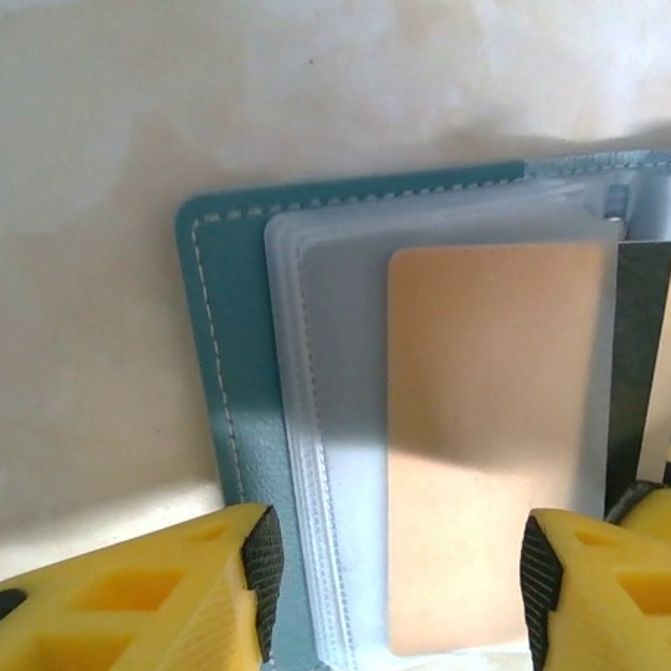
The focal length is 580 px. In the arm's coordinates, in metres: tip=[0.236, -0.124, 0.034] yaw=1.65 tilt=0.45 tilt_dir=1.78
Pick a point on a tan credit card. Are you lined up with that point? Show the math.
Tan credit card: pixel (487, 436)
Spot straight below the gripper: (372, 490)
Offset right in the picture ≈ 0.019 m
Offset up in the picture ≈ 0.011 m
Picture right, in the arm's axes = (cos(yaw), sin(yaw)) = (cos(1.65), sin(1.65)) = (-0.079, 0.997)
Picture up, in the arm's axes = (-sin(yaw), cos(yaw)) = (-0.997, -0.079)
Move = offset right * picture right + offset up * picture up = 0.019 * (-0.079, 0.997) + 0.011 * (-0.997, -0.079) = (-0.012, 0.018) m
Target = tip + move = (0.236, -0.124) + (-0.012, 0.018) = (0.224, -0.106) m
Length of the move = sqrt((-0.012)^2 + 0.018^2) = 0.022 m
Lined up (within 0.02 m)? 0.022 >= 0.02, so no
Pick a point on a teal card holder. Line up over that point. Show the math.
Teal card holder: pixel (222, 348)
Spot straight below the gripper: (372, 490)
Offset right in the picture ≈ -0.022 m
Offset up in the picture ≈ 0.030 m
Picture right, in the arm's axes = (cos(yaw), sin(yaw)) = (cos(1.65), sin(1.65)) = (-0.079, 0.997)
Picture up, in the arm's axes = (-sin(yaw), cos(yaw)) = (-0.997, -0.079)
Move = offset right * picture right + offset up * picture up = -0.022 * (-0.079, 0.997) + 0.030 * (-0.997, -0.079) = (-0.028, -0.024) m
Target = tip + move = (0.236, -0.124) + (-0.028, -0.024) = (0.208, -0.148) m
Length of the move = sqrt((-0.028)^2 + (-0.024)^2) = 0.037 m
Lined up before the move (within 0.02 m)? 0.037 >= 0.02, so no
